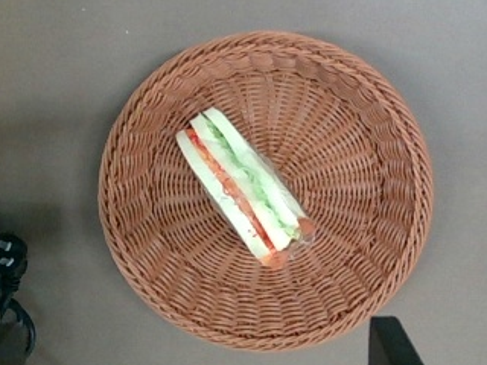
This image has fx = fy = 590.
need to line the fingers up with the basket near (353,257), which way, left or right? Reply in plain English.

The answer is right.

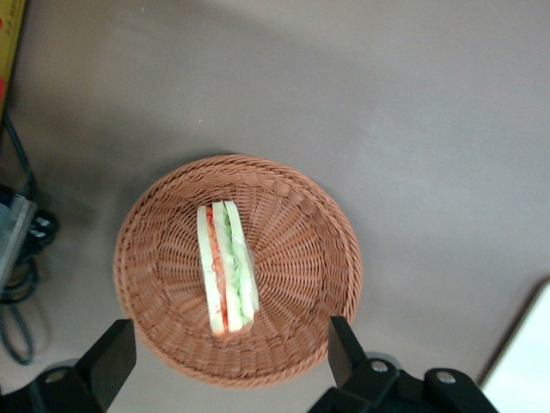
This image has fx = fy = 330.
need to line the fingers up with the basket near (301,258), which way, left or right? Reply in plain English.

The answer is right.

